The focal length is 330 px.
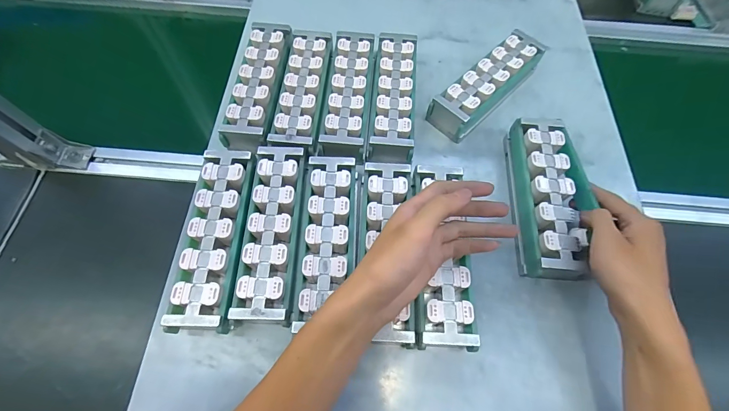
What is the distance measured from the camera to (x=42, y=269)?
1.304ft

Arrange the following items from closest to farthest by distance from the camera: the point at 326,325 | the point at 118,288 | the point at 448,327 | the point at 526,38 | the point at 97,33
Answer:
the point at 326,325
the point at 448,327
the point at 118,288
the point at 526,38
the point at 97,33

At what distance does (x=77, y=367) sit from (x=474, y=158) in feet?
1.69

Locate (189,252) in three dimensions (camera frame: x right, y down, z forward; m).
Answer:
(-0.173, 0.046, 0.325)

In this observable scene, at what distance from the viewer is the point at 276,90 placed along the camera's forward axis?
0.43 m

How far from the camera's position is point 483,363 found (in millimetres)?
335

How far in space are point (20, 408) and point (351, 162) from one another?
0.42 metres

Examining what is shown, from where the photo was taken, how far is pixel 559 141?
0.40 m

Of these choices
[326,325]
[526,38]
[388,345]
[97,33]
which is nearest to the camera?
[326,325]

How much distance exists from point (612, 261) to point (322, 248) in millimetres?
268

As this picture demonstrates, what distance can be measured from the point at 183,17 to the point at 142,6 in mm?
82

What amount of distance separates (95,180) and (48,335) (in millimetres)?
197

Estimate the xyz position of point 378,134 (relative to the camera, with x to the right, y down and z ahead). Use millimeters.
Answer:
(17, -88, 406)

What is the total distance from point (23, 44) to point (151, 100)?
199 mm

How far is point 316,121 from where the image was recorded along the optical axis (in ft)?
1.35

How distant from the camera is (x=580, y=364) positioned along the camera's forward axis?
0.34m

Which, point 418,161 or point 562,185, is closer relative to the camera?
point 562,185

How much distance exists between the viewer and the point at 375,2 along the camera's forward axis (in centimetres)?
57.3

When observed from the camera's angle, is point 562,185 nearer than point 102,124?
Yes

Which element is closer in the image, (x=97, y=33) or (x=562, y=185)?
(x=562, y=185)

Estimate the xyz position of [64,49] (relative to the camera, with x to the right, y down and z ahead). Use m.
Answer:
(-0.525, -0.272, 0.574)

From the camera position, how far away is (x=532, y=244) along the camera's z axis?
0.35 m

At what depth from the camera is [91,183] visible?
0.44 meters
